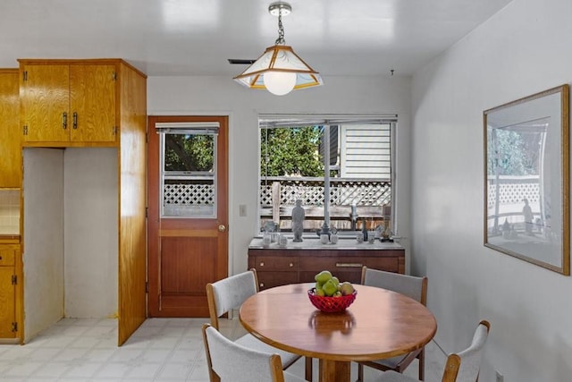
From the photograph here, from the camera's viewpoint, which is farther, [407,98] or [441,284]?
[407,98]

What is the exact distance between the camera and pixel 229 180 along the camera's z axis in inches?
170

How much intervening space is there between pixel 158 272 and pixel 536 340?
333cm

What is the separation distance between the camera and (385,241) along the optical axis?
414 cm

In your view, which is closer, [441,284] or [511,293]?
[511,293]

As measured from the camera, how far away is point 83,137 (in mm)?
3600

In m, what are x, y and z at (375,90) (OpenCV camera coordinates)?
(0.90, -1.01, 4.32)

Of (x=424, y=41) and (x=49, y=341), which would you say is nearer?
(x=424, y=41)

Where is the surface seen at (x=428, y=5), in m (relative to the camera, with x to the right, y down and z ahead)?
(0.82, -1.06, 2.46)

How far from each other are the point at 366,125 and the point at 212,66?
166 cm

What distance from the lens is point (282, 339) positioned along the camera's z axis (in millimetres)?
1785

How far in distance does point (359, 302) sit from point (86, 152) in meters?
3.19

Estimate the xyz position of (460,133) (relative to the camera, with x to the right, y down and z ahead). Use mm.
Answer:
(1246, -408, 3064)

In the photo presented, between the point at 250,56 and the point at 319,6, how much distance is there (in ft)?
4.01

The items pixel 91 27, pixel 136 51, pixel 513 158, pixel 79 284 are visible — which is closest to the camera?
pixel 513 158

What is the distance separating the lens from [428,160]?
3.75 meters

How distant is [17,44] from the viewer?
3.24 meters

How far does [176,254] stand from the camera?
4312mm

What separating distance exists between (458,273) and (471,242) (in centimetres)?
32

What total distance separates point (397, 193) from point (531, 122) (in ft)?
7.24

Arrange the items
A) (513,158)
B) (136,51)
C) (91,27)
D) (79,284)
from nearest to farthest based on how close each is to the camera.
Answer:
(513,158), (91,27), (136,51), (79,284)

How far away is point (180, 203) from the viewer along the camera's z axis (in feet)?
14.3

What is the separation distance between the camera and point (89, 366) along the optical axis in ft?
10.6
